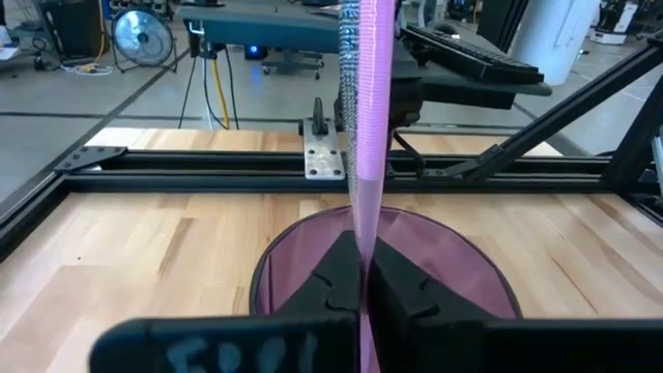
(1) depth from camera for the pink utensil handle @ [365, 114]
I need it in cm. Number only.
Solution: 7.9
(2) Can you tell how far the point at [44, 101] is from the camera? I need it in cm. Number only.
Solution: 271.8
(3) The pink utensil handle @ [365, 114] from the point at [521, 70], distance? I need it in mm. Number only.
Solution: 706
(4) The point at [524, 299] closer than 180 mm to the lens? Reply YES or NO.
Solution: NO
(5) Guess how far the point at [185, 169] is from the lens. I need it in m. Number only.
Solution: 0.445
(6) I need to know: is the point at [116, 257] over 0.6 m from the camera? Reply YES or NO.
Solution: NO
